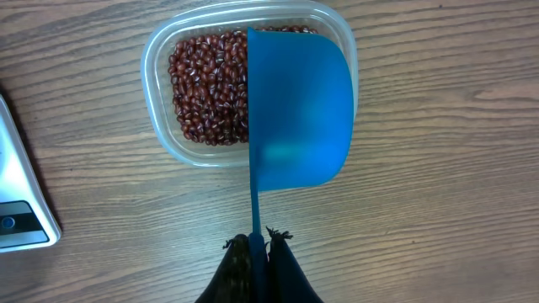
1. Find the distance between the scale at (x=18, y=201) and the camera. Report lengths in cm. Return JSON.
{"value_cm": 26.7}
